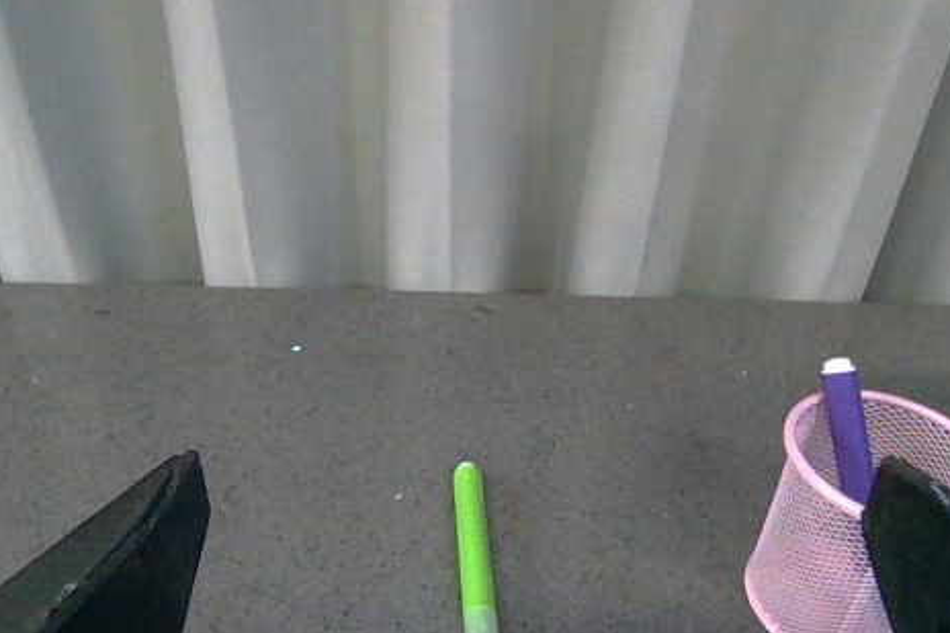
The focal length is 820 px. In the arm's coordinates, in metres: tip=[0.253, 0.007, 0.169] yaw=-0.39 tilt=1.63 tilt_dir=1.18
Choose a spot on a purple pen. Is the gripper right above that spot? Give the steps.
Purple pen: pixel (844, 398)
Where the gripper would land: below the picture
Error right in the picture: about 0.173 m
Error up in the picture: about 0.231 m
Picture right, in the arm's axes = (cos(yaw), sin(yaw)) = (cos(-0.39), sin(-0.39)) = (0.925, -0.380)
Picture up, in the arm's axes = (-sin(yaw), cos(yaw)) = (0.380, 0.925)
Move = error right * picture right + error up * picture up = 0.173 * (0.925, -0.380) + 0.231 * (0.380, 0.925) = (0.248, 0.148) m
Target = tip + move = (0.253, 0.007) + (0.248, 0.148) = (0.501, 0.155) m
Length of the move = sqrt(0.248^2 + 0.148^2) = 0.289 m
Lined up (within 0.02 m)? 0.289 >= 0.02, so no
